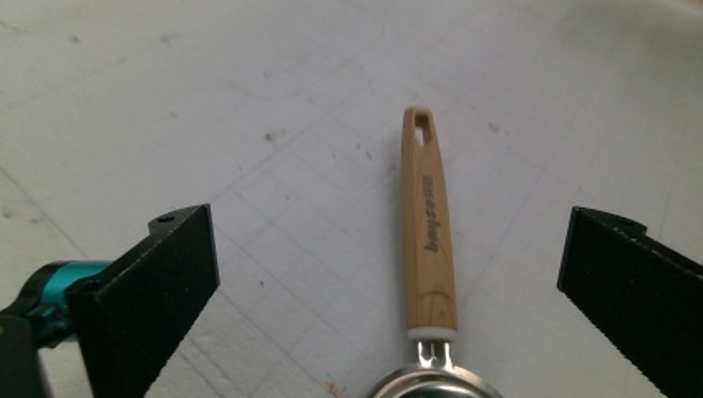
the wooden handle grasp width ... 0.02 m
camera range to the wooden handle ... 0.14 m
